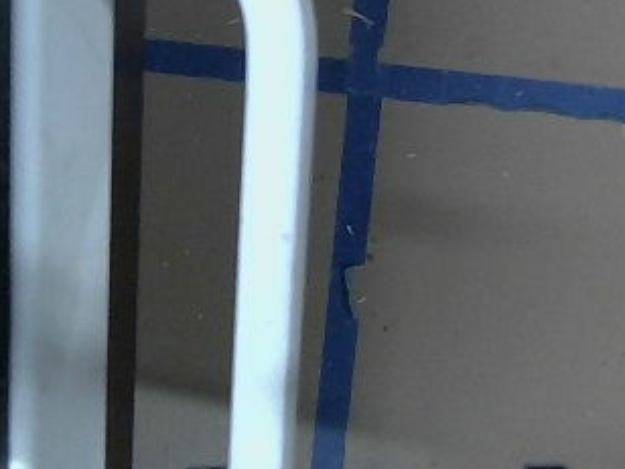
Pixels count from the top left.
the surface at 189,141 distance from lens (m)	0.278
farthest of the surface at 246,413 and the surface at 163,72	surface at 163,72
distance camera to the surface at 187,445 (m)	0.300
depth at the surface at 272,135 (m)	0.129
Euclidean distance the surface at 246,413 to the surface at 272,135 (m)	0.041
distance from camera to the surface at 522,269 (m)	0.266
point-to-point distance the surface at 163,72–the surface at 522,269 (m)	0.119
